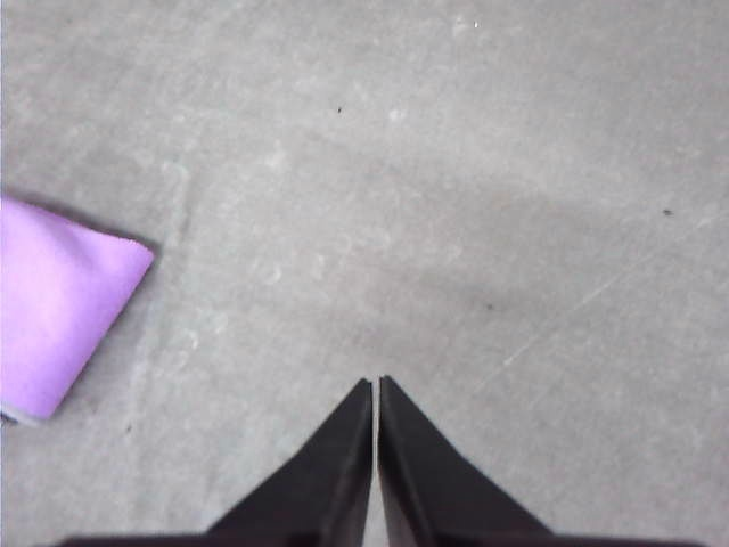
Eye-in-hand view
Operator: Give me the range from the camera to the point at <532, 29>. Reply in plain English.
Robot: The image puts the point at <532, 29> at a depth of 38.0 cm.
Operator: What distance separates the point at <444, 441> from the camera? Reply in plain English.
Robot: Seen from the camera, the point at <444, 441> lies at a depth of 9.3 cm.
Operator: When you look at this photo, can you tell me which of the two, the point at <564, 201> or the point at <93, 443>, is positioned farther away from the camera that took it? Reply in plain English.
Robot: From the camera's viewpoint, the farther of the point at <564, 201> and the point at <93, 443> is the point at <564, 201>.
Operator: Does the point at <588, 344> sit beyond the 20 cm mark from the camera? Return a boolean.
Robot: true
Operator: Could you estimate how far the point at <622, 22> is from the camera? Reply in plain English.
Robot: The depth of the point at <622, 22> is 38.1 cm.
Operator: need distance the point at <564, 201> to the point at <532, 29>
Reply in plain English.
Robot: The actual distance between the point at <564, 201> and the point at <532, 29> is close to 14.1 cm.
